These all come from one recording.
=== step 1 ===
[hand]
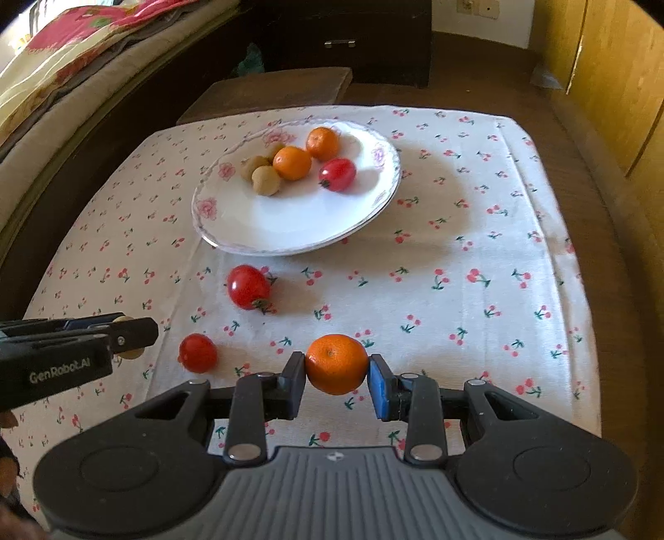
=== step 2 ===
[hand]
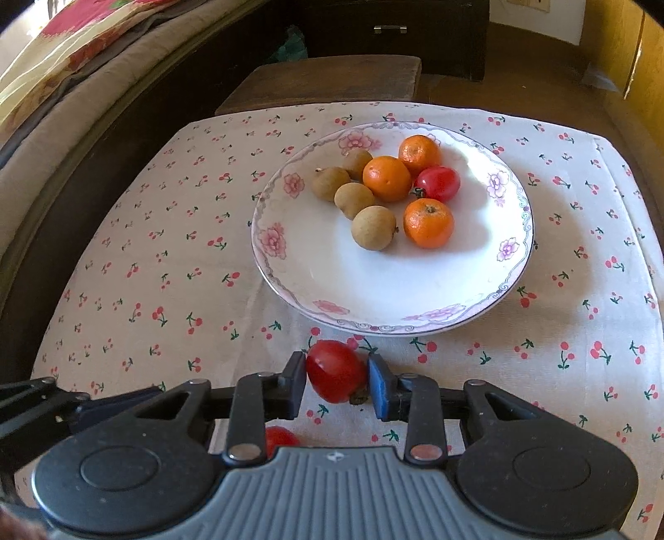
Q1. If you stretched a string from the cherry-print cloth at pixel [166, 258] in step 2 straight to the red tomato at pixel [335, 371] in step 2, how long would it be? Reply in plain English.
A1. roughly 7.8 in

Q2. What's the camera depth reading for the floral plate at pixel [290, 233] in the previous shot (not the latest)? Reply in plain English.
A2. Estimated at 9.9 in.

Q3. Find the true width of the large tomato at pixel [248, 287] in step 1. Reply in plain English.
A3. I'd estimate 1.3 in.

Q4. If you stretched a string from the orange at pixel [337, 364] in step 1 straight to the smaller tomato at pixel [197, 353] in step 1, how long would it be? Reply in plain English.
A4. roughly 4.3 in

